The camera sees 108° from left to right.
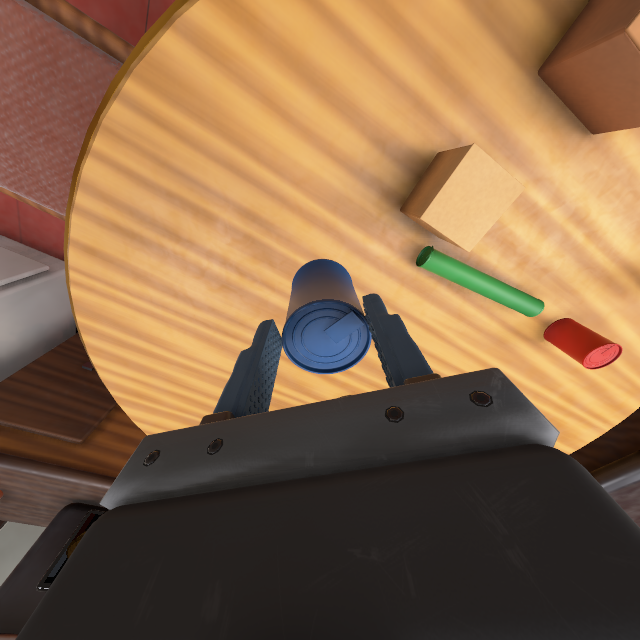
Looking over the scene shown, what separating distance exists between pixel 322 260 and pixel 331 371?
0.339 ft

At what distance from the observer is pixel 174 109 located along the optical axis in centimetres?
31.1

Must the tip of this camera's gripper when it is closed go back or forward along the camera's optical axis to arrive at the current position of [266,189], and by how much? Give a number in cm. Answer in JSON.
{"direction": "forward", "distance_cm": 20.6}

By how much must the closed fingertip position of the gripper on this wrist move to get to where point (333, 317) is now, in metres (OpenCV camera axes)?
(0.009, -0.002, -0.002)

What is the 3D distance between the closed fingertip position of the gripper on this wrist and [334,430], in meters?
0.099

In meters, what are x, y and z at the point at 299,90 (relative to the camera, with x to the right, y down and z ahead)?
(-0.027, -0.300, 0.302)

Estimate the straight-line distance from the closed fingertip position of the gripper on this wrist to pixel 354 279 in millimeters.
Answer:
301

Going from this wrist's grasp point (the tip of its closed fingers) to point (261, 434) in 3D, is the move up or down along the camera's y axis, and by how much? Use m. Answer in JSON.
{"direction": "down", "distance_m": 0.032}

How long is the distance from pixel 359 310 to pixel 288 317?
0.155 ft

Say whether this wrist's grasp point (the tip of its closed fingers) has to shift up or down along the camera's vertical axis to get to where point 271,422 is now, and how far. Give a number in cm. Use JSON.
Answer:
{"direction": "down", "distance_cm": 3.0}

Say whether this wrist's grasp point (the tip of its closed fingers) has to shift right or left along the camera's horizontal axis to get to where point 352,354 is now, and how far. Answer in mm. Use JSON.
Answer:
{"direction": "right", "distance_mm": 24}

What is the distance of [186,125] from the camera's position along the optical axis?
0.320 m

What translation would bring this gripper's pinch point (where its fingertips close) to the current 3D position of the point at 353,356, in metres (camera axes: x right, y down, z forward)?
(0.024, 0.027, 0.016)

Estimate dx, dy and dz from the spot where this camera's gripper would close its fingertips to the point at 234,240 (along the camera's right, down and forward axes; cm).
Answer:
(-14.8, -13.7, 24.5)

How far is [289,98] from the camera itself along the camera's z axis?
12.06 inches

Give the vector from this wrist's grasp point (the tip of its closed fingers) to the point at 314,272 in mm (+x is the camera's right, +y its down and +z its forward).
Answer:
(-5, -39, 37)

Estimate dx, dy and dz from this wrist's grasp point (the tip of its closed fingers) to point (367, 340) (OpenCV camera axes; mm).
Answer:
(33, 14, 8)

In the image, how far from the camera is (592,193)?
36.6 centimetres

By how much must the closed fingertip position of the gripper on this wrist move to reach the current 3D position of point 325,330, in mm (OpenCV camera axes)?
(3, 7, 1)

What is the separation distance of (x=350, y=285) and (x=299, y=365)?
0.076 meters
